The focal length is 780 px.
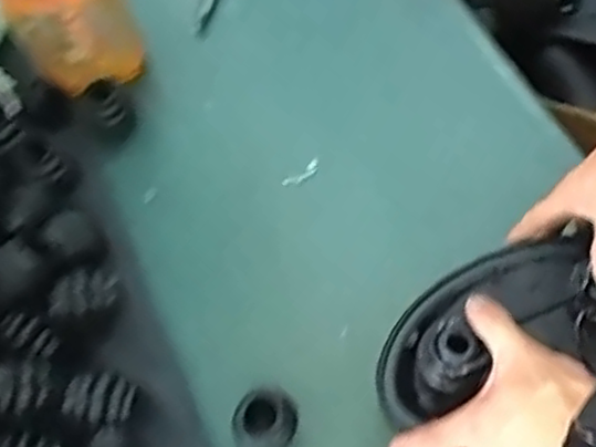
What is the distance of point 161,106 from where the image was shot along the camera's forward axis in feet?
2.60

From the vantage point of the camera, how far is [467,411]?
1.666 feet

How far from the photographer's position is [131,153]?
775 mm

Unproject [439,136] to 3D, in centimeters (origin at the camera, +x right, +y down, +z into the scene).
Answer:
(19.1, -11.7, 103.8)

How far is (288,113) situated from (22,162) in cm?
30.4

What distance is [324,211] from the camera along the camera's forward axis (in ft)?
3.11

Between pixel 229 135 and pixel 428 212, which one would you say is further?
pixel 428 212

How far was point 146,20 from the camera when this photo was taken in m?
0.82

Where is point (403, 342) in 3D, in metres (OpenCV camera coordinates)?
(0.079, 0.089, 0.592)

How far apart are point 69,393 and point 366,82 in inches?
20.60

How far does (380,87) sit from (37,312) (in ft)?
1.67

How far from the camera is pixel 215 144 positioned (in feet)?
2.73

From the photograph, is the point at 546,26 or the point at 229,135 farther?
the point at 546,26

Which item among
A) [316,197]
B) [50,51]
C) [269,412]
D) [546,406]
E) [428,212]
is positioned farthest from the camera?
[428,212]

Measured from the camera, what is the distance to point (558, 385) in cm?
46.4

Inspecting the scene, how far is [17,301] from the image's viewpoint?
2.102 ft

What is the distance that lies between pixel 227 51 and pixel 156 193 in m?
0.19

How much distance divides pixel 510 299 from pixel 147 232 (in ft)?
1.13

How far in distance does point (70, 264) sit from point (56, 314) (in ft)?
0.14

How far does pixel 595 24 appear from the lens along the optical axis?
3.352 ft

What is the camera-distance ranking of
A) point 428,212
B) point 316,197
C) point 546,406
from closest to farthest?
point 546,406
point 316,197
point 428,212

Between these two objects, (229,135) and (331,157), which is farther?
(331,157)

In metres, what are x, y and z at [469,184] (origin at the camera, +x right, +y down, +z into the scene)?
(0.236, -0.054, 1.061)
